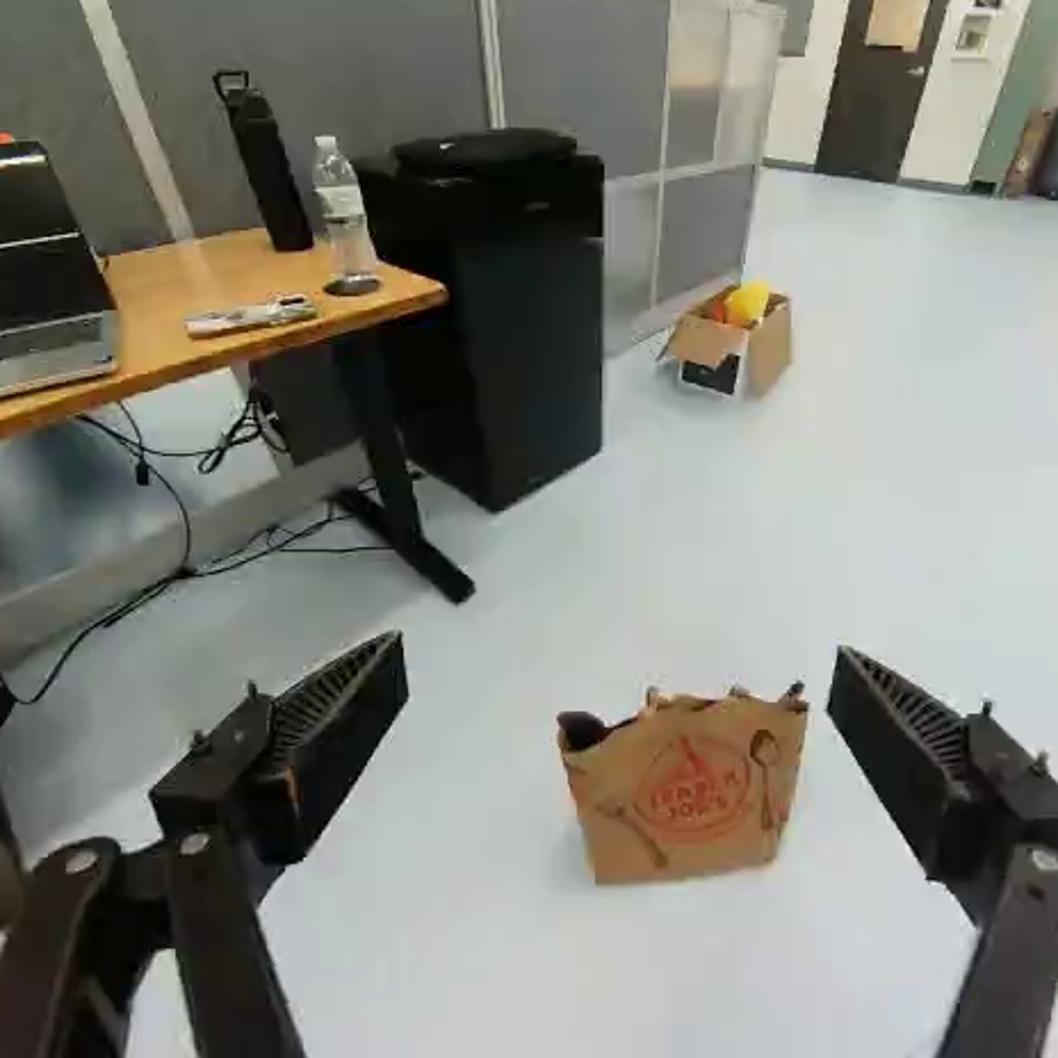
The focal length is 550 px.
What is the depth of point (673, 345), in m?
2.014
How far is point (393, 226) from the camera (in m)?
1.153
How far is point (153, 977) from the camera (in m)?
0.761
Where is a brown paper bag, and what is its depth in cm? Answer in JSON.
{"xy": [682, 790], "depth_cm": 79.7}
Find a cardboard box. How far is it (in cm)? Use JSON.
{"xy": [735, 361], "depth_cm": 197.4}
